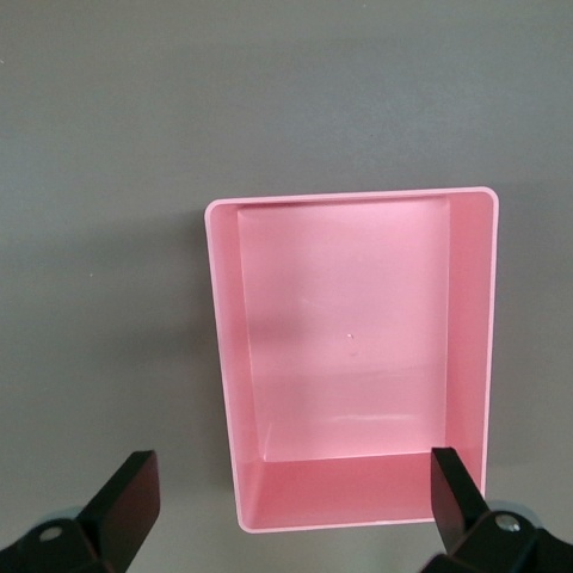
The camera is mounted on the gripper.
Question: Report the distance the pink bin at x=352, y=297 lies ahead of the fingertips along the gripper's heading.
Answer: 33.5 cm

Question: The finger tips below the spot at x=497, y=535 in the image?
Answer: No

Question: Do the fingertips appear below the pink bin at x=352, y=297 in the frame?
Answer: Yes

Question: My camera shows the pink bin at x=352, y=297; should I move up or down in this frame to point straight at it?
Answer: Up

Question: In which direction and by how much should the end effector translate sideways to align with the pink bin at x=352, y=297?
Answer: Right by 4.4 cm

